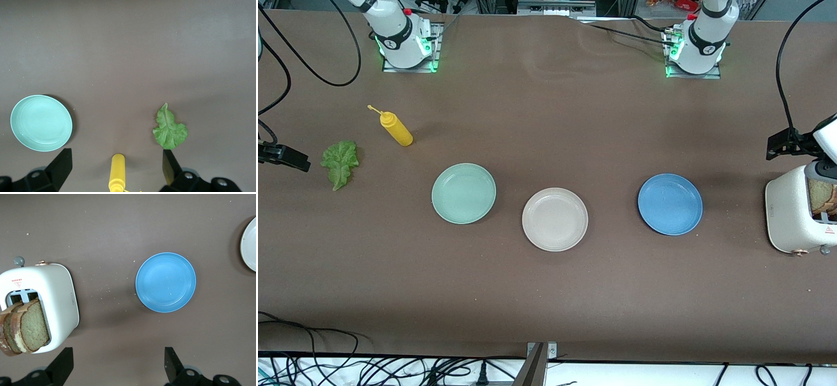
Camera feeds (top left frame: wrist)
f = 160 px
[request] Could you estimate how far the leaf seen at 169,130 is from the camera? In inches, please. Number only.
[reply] 21.5
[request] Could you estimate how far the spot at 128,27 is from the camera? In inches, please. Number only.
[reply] 18.9
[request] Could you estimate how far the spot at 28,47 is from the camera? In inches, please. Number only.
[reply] 18.9
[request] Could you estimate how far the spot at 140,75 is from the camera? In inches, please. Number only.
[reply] 20.2
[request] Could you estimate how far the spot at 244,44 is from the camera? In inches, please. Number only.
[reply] 20.0
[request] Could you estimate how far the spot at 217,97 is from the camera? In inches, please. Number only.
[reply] 21.3
